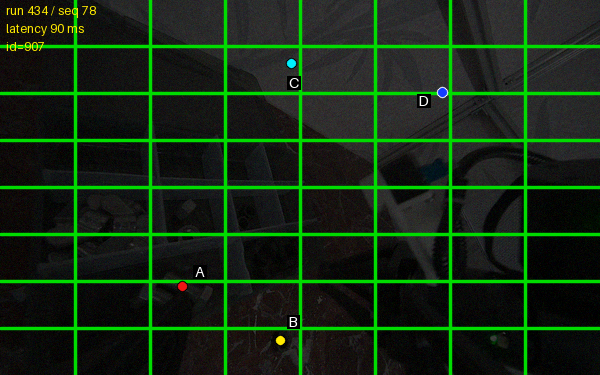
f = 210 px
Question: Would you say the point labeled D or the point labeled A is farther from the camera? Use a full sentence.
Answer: For the point labeled D versus the point labeled A, the deeper object is the point labeled D.

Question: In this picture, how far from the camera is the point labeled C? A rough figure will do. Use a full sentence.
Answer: The distance from the camera to the point labeled C comes out to 46 centimetres.

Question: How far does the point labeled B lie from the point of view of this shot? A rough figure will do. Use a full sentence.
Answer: Along the camera's viewing axis, the point labeled B is 28 centimetres out.

